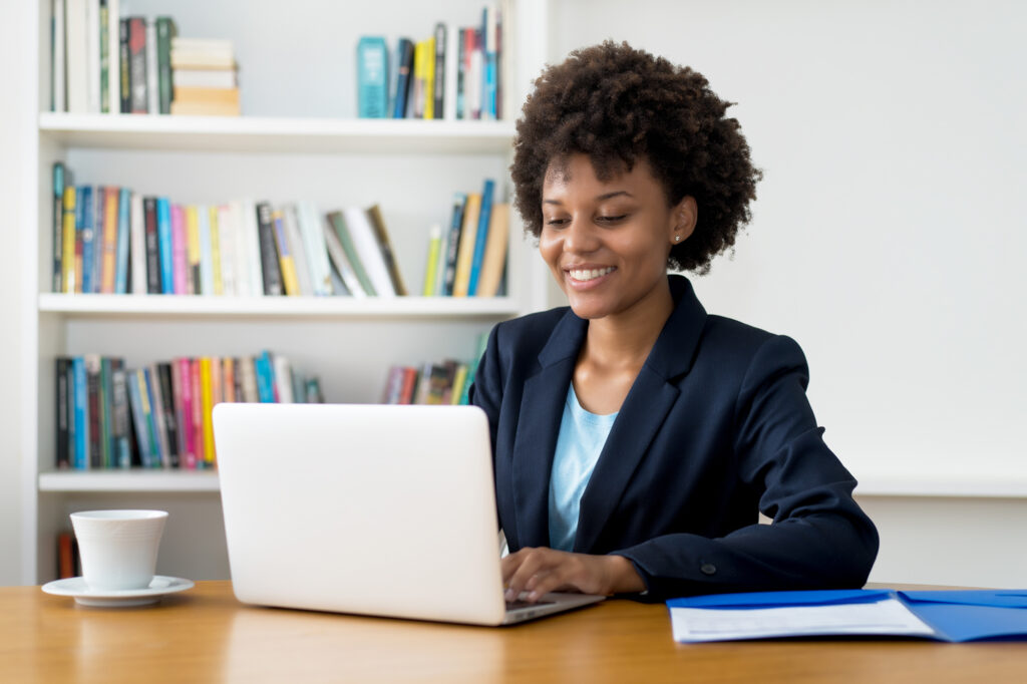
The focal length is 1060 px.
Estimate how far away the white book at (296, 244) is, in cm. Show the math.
Edge pixels: (287, 203), (309, 295)
Actual span ~ 25.5 cm
Span in pixels = sqrt((309 - 287)**2 + (295 - 203)**2) = 95 px
Distance from the camera = focal length * actual span / span in pixels = 1060 * 25.5 / 95 = 284.5 cm
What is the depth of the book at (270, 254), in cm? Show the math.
Edge pixels: (265, 202), (274, 295)
Actual span ~ 25.2 cm
Span in pixels = sqrt((274 - 265)**2 + (295 - 202)**2) = 93 px
Distance from the camera = focal length * actual span / span in pixels = 1060 * 25.2 / 93 = 287.2 cm
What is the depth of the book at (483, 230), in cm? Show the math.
Edge pixels: (490, 178), (472, 295)
Actual span ~ 32.8 cm
Span in pixels = sqrt((490 - 472)**2 + (295 - 178)**2) = 118 px
Distance from the camera = focal length * actual span / span in pixels = 1060 * 32.8 / 118 = 294.6 cm
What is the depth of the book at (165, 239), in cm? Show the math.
Edge pixels: (163, 197), (167, 294)
Actual span ~ 25.9 cm
Span in pixels = sqrt((167 - 163)**2 + (294 - 197)**2) = 97 px
Distance from the camera = focal length * actual span / span in pixels = 1060 * 25.9 / 97 = 283.0 cm
